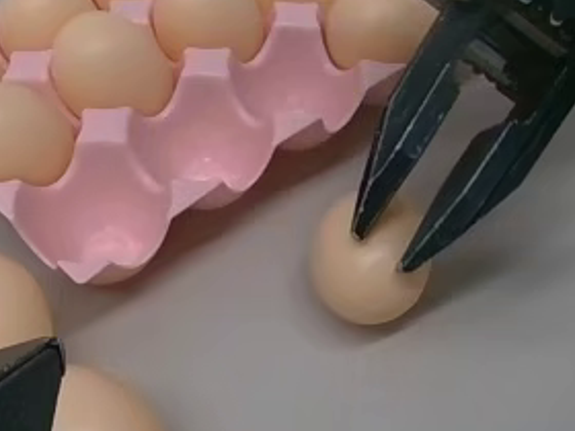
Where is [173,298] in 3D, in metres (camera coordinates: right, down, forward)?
(-0.037, 0.028, 0.263)

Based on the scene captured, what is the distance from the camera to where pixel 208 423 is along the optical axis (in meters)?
0.228

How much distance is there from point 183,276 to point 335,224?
5.7 cm

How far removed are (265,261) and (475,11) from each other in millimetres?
103

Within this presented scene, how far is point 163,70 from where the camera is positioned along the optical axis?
303 mm

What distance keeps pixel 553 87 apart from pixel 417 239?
0.055 meters

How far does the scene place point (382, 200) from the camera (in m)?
0.238

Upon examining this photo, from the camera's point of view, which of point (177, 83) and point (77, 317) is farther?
point (177, 83)

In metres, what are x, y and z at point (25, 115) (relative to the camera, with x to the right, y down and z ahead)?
(-0.085, -0.032, 0.264)

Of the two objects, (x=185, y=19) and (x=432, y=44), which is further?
(x=185, y=19)

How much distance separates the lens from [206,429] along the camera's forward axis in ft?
0.744

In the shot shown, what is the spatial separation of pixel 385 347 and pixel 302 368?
0.088 feet

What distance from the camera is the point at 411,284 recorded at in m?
0.240

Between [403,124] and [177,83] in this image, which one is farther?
[177,83]

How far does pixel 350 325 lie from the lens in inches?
10.02

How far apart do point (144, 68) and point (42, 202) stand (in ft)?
0.217

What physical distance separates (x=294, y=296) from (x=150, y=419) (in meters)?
0.076

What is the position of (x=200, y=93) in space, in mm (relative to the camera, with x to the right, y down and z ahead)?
(-31, -42, 293)

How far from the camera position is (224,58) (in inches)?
11.91

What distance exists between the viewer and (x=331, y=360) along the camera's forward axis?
24.5 centimetres

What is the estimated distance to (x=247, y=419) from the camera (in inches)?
9.04
